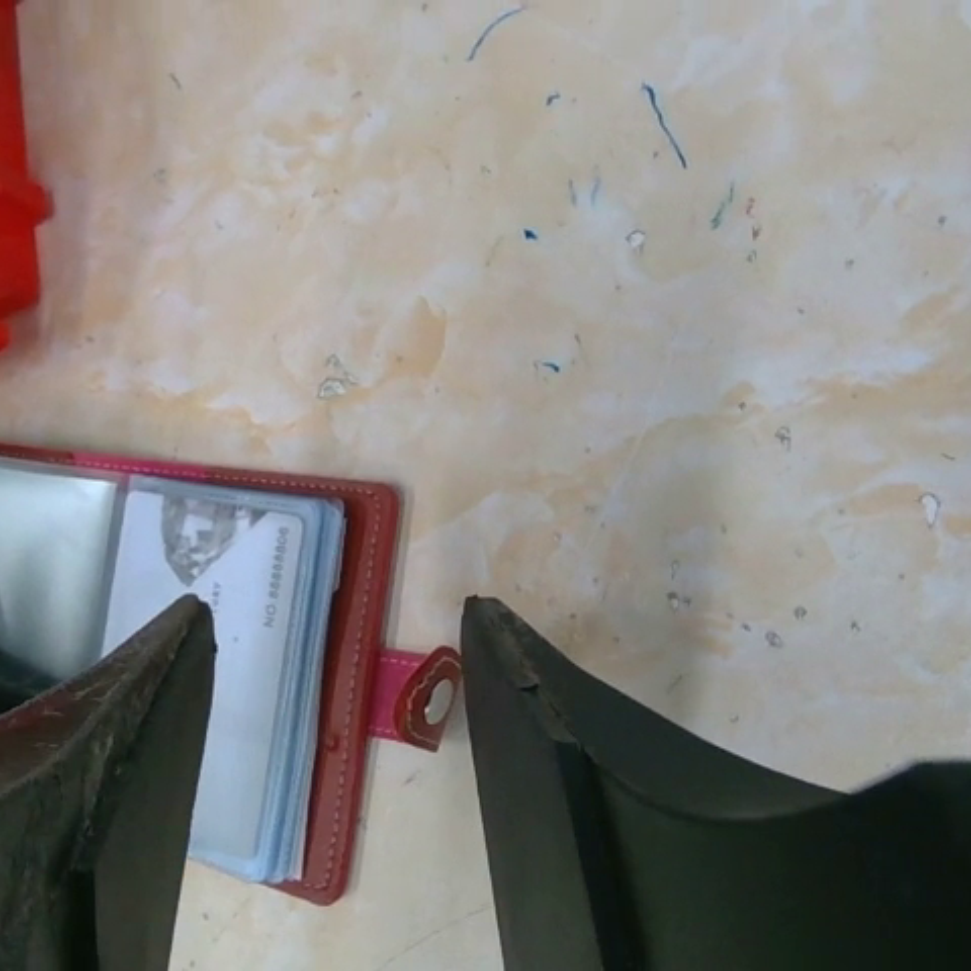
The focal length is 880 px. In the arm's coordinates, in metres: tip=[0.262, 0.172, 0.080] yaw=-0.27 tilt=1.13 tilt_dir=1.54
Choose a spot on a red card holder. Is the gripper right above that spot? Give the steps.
Red card holder: pixel (391, 688)
Where the gripper would land: (472, 630)
Offset right in the image ≈ -0.020 m
Offset up in the image ≈ -0.014 m
Image right, in the arm's axes = (cos(yaw), sin(yaw)) = (cos(-0.27), sin(-0.27)) = (0.964, -0.267)
Image up, in the arm's axes = (-sin(yaw), cos(yaw)) = (0.267, 0.964)
Move = offset right × image right + offset up × image up = -0.020 × (0.964, -0.267) + (-0.014) × (0.267, 0.964) = (-0.023, -0.008) m
New position = tip + move = (0.262, 0.172) + (-0.023, -0.008) = (0.239, 0.164) m
Distance to move = √((-0.023)² + (-0.008)²) = 0.024 m
Lined up (within 0.02 m)? 0.024 ≥ 0.02, so no
